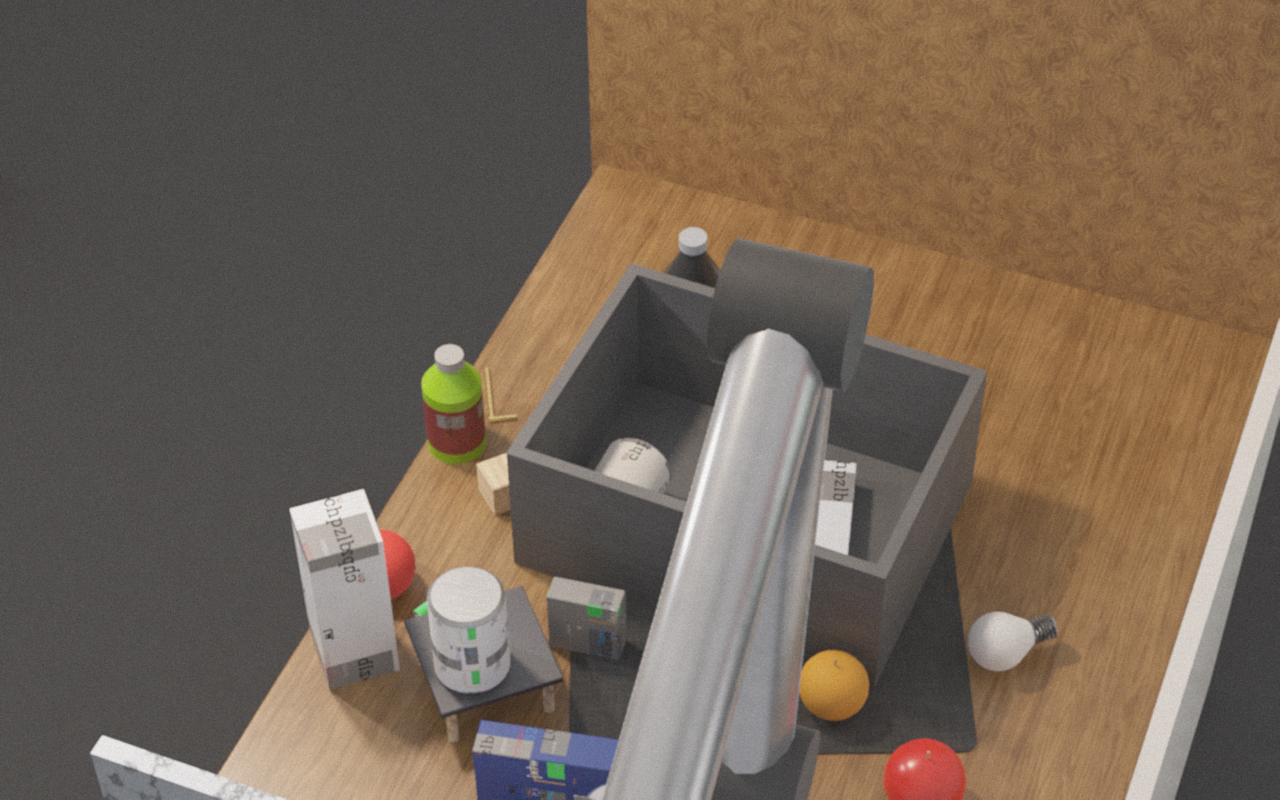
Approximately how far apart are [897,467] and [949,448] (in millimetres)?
210

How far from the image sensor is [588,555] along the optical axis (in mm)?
2513

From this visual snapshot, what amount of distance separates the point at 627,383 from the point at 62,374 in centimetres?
128.9

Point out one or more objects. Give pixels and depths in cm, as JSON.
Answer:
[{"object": "bulb", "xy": [1007, 638], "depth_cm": 243.8}, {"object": "bottle", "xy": [454, 408], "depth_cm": 261.3}]

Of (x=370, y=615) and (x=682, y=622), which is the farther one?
(x=370, y=615)

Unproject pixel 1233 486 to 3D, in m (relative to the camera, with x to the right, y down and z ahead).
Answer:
(0.580, 0.085, 2.417)

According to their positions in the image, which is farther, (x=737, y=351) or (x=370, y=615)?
(x=370, y=615)

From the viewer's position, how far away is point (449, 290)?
3801mm

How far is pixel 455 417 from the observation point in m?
2.62

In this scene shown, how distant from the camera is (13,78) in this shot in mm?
4165

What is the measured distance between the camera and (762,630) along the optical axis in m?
2.09

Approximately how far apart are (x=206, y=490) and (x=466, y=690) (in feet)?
4.06

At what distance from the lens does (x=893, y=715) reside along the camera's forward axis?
243.8cm

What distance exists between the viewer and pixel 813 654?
8.093ft

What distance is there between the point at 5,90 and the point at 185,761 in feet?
4.74

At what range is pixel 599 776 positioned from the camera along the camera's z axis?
90.33 inches

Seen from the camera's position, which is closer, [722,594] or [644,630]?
[722,594]

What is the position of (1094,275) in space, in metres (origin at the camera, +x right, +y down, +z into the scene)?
(0.521, -0.143, 2.833)
